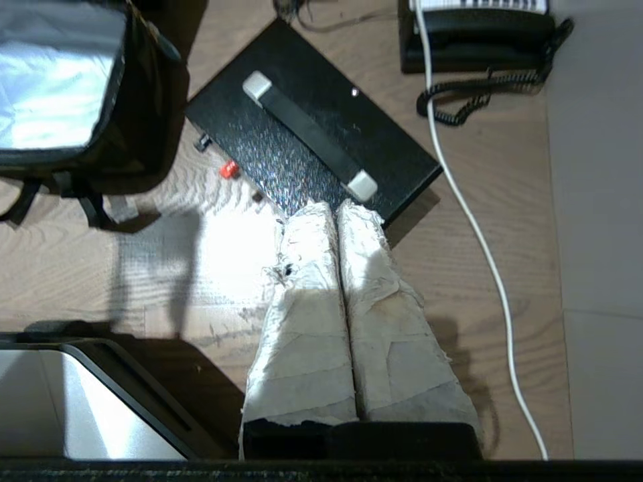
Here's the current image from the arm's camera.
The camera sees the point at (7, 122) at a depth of 657 mm.
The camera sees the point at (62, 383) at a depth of 374 mm.
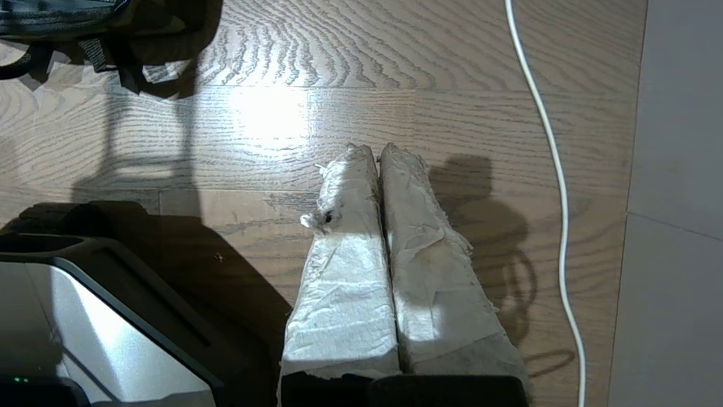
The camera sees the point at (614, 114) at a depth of 583 mm.
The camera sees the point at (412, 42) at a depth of 565 mm.
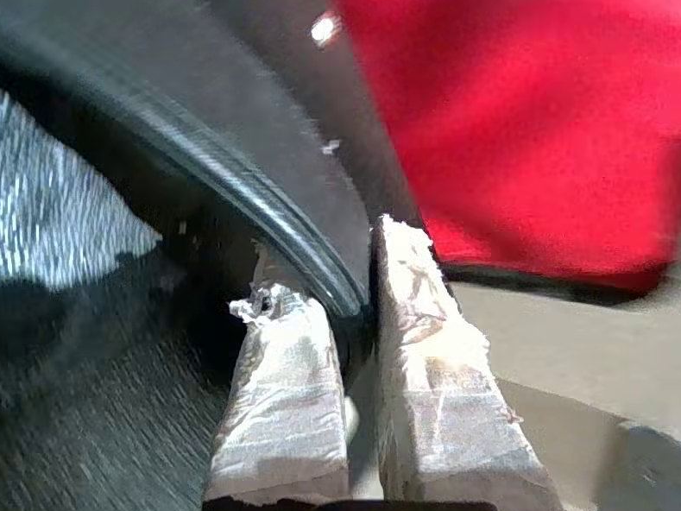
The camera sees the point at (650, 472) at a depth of 377 mm.
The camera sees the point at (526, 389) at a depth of 382 mm.
